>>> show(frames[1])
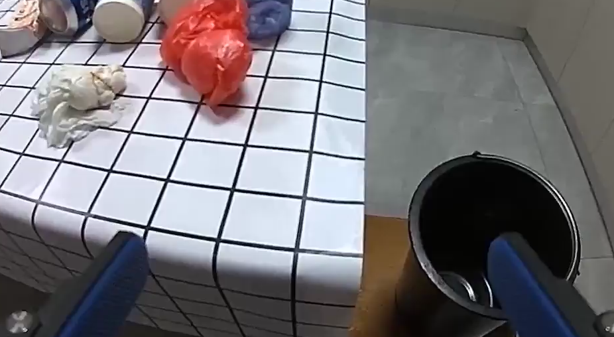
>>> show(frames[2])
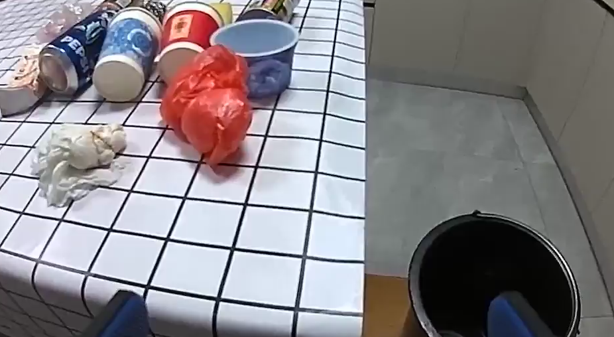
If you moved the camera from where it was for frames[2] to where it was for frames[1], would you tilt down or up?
down

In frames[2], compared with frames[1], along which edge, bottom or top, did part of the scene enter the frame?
top

